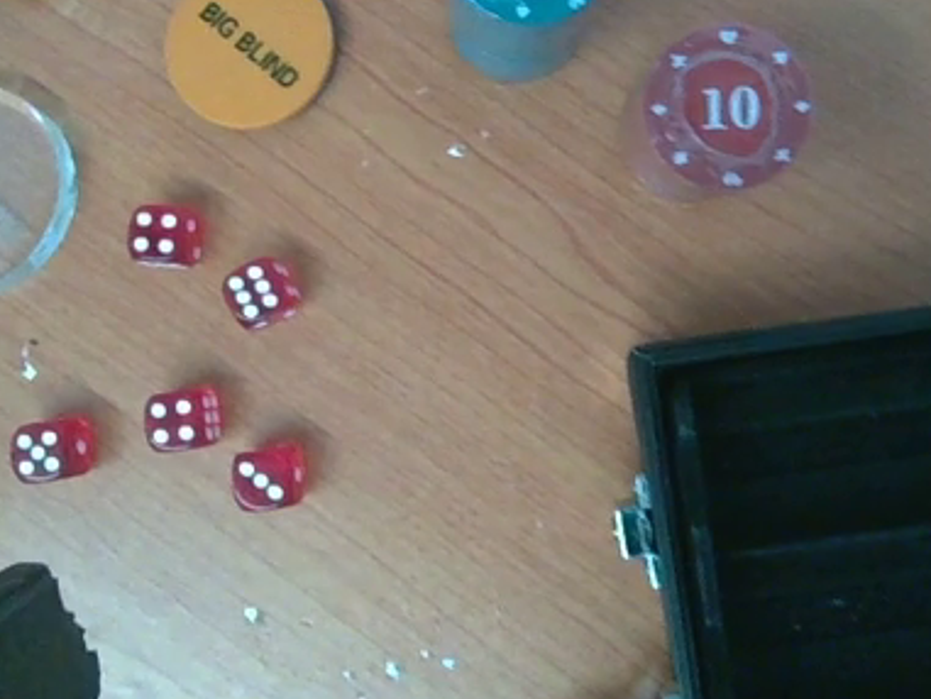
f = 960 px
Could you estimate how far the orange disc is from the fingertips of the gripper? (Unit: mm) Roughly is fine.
Approximately 216 millimeters
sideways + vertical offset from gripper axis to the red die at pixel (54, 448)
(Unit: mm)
126 millimeters left; 79 millimeters down
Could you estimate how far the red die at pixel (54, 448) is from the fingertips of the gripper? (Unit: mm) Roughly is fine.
Approximately 200 millimeters
